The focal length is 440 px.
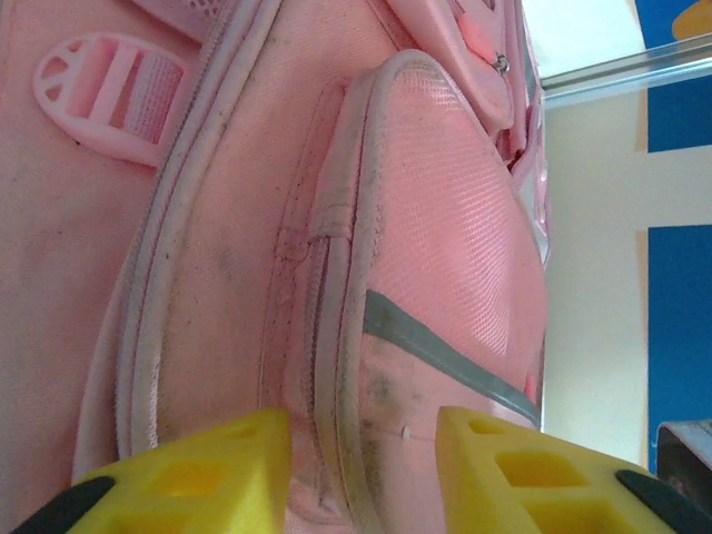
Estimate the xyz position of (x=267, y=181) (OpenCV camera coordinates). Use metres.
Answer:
(-0.023, -0.022, 0.115)

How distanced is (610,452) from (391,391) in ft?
2.36

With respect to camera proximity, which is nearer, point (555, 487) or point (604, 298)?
point (555, 487)

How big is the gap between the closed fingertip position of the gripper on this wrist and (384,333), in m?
0.02

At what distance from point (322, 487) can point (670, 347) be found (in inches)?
27.42

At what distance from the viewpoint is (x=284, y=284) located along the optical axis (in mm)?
116

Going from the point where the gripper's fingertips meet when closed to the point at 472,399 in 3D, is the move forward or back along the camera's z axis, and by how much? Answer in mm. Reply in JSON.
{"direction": "forward", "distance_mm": 52}

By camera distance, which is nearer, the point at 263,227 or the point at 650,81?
the point at 263,227

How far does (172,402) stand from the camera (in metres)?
0.10

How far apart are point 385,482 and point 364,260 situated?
51 millimetres

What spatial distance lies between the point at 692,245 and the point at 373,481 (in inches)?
27.36

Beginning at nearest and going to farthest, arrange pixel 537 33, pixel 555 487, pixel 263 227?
1. pixel 555 487
2. pixel 263 227
3. pixel 537 33

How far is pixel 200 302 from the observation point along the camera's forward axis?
102 mm

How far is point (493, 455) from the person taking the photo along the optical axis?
0.227 ft

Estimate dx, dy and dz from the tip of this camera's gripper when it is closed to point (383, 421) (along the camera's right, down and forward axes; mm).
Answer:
(5, 1, 7)

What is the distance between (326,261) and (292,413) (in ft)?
0.12

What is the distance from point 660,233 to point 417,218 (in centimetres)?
65.9

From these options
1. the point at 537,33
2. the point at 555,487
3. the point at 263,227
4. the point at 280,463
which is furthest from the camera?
the point at 537,33

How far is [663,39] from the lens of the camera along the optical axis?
0.58 meters

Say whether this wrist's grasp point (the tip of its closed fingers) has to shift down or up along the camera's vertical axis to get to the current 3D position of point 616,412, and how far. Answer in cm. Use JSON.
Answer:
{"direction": "down", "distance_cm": 18.6}

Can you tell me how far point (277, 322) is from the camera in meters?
0.11

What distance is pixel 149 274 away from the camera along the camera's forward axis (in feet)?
0.30

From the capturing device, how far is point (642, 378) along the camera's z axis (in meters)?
0.64

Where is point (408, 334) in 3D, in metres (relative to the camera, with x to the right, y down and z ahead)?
(0.014, 0.018, 0.116)

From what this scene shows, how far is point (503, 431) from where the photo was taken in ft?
0.26

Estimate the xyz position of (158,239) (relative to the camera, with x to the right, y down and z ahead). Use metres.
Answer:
(-0.042, -0.006, 0.093)

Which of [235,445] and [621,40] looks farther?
[621,40]
